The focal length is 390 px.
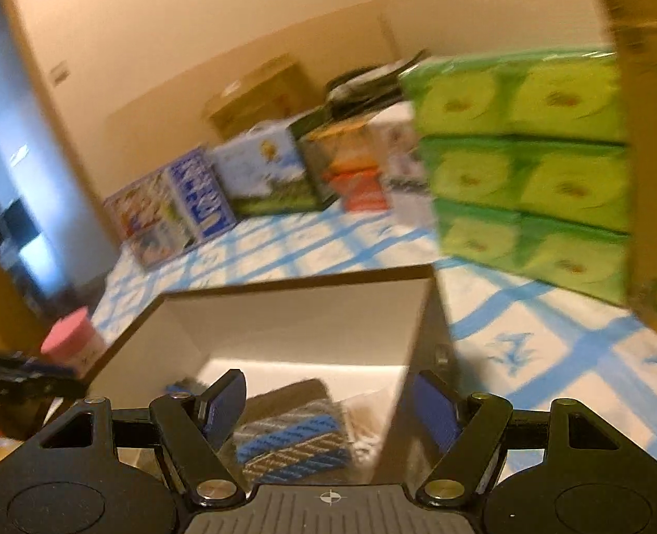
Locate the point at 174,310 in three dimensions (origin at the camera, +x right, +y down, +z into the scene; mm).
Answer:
(-197, 55, 466)

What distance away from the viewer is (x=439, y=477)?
0.064 metres

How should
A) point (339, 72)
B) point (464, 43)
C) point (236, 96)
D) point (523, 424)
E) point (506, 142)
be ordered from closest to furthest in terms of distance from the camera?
point (523, 424) < point (506, 142) < point (464, 43) < point (236, 96) < point (339, 72)

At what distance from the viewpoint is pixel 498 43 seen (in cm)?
97.0

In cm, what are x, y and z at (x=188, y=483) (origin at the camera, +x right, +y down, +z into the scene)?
(-2.7, 4.0, 6.1)

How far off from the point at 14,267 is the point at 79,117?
79.20 inches

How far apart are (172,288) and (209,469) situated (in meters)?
0.789

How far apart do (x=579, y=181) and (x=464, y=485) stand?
1.132 ft

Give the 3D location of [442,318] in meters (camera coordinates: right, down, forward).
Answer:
(0.088, 0.040, 0.292)

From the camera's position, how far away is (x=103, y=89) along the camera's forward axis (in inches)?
55.95

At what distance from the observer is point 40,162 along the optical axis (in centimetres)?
235.4

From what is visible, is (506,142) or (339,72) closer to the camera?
(506,142)

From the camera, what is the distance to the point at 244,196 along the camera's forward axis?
94.4 centimetres

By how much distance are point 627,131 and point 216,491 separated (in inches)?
13.60

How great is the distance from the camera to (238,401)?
0.129 m

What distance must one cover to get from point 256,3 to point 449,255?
156.7 centimetres

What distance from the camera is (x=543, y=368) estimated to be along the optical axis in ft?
0.992

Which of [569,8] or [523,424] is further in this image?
[569,8]

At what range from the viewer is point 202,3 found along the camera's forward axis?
1.384 m

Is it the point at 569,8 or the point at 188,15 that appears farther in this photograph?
the point at 188,15

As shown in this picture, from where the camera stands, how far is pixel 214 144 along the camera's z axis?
156.9cm

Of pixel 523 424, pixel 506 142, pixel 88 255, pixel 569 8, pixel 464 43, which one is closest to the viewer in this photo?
pixel 523 424

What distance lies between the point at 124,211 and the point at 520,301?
2.904ft
